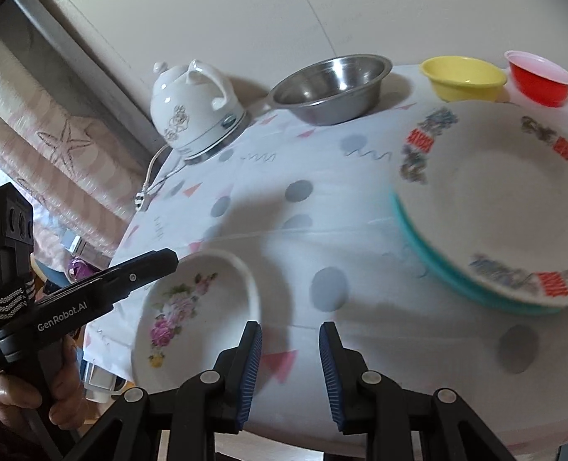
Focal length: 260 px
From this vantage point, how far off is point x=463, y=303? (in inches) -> The camera is 4.9 inches from point x=463, y=303.
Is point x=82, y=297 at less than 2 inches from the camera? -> no
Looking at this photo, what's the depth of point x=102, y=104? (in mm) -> Its depth is about 453 millimetres.
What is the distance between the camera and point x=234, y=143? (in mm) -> That's 401 millimetres.
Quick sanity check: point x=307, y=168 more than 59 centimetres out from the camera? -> no
